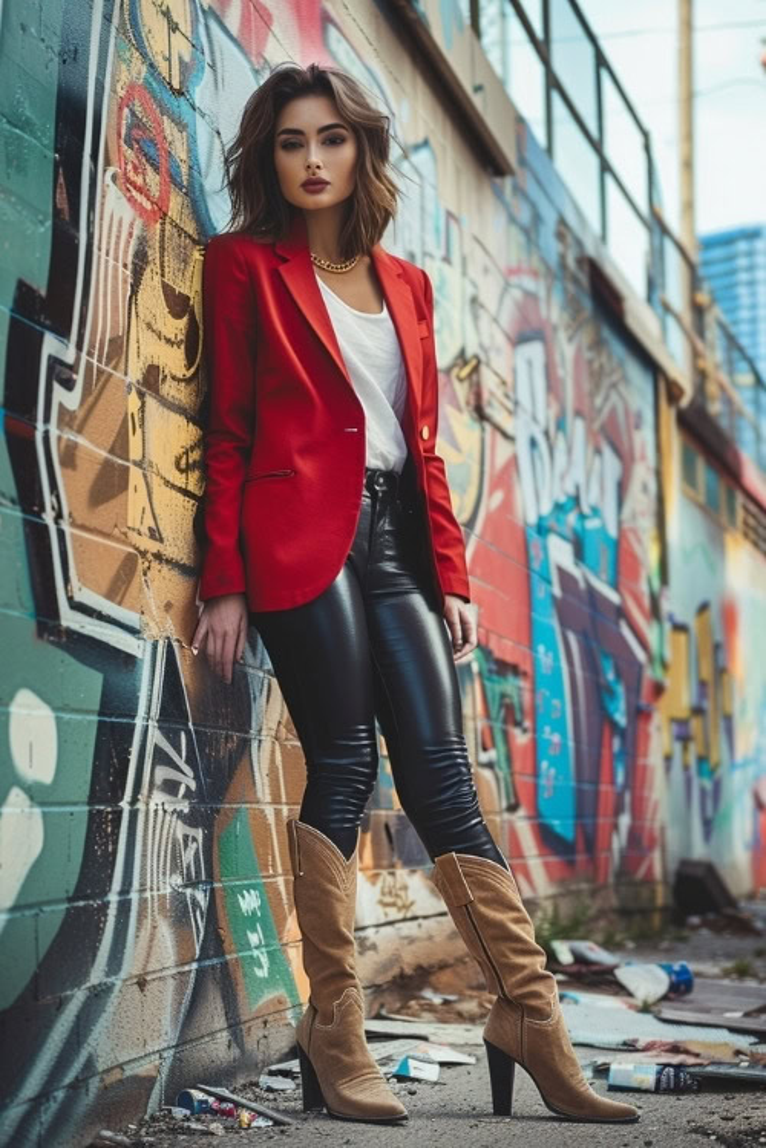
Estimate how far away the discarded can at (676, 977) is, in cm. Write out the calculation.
Endpoints: (662, 970), (692, 970)
Physical span ≈ 10.4 cm
Apparent span = 692 − 662 = 30 px
Focal length ≈ 1430 px
Depth = focal length × physical span / apparent span = 1430 × 10.4 / 30 = 495.7 cm
